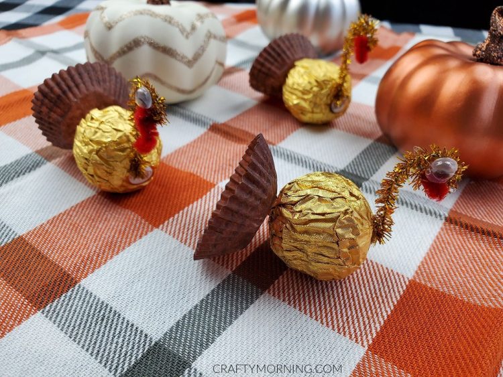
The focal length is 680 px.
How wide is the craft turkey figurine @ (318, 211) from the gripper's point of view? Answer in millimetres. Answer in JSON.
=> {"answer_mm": 47}
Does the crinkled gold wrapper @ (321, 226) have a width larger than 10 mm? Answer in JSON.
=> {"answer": true}
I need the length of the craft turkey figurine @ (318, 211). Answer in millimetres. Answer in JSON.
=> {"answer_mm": 75}
